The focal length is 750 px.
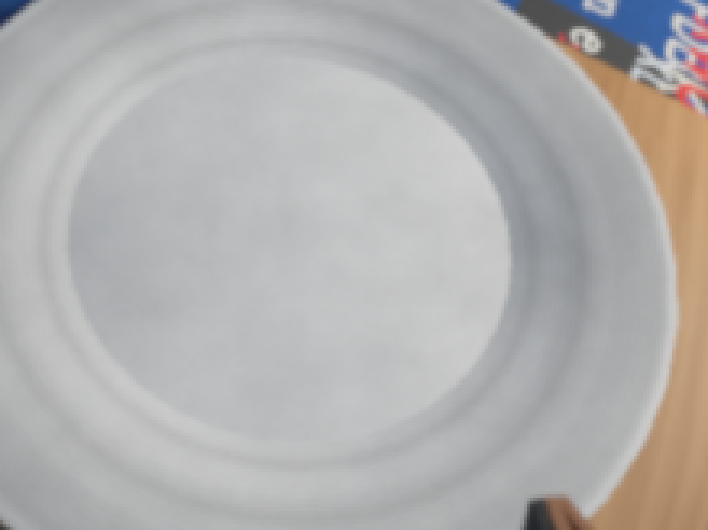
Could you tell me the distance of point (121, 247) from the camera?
204mm

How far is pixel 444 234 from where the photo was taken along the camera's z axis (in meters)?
0.224

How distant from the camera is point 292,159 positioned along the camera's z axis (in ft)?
0.749

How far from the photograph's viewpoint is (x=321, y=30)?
25.2 cm

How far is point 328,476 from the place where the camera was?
180 mm

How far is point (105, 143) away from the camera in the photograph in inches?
8.65

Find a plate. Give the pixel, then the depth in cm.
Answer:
(279, 282), 20.7 cm

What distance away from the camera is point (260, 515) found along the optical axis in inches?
6.65

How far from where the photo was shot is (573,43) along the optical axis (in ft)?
0.938

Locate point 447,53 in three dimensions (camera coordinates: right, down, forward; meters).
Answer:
(0.033, -0.074, 0.253)
